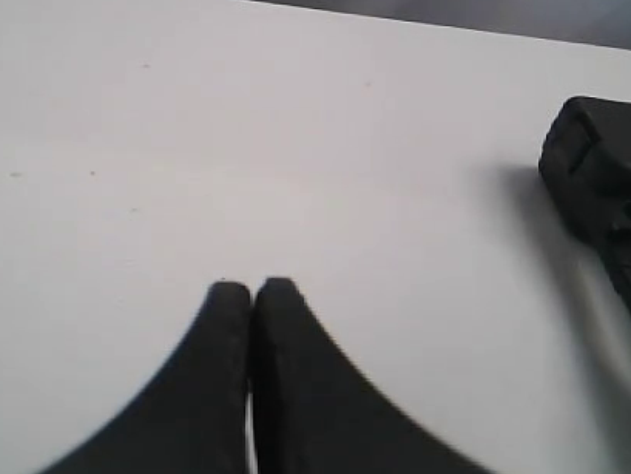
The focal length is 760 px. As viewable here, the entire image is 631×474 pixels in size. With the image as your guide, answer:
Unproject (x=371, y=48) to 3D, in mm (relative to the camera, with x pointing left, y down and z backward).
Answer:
(-45, -152, -607)

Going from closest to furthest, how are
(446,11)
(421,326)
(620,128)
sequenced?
1. (421,326)
2. (620,128)
3. (446,11)

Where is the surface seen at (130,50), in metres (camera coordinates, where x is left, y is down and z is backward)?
(0.136, -0.137, -0.541)

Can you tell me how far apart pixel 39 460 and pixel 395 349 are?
0.162m

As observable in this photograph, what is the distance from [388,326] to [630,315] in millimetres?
130

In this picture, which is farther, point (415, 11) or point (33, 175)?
point (415, 11)

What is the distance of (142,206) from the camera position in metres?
0.408

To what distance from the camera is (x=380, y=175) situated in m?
0.470

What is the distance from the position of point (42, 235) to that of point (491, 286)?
23.2cm

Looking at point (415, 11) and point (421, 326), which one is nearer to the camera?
point (421, 326)

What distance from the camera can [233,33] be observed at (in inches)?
23.25

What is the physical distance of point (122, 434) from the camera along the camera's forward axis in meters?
0.073

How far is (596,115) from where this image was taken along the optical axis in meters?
0.448

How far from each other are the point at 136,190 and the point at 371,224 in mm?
133

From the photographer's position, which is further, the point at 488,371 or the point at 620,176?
the point at 620,176

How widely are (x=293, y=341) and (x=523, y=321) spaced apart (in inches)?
12.41

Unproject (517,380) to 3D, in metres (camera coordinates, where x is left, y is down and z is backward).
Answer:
(-0.090, 0.064, -0.363)

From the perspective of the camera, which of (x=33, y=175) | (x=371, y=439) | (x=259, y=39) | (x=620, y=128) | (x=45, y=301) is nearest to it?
(x=371, y=439)

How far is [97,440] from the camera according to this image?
7.2cm

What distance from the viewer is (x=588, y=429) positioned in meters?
0.348

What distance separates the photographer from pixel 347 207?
1.437 feet

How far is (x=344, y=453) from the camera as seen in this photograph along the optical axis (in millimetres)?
72

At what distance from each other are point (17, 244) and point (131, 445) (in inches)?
12.81
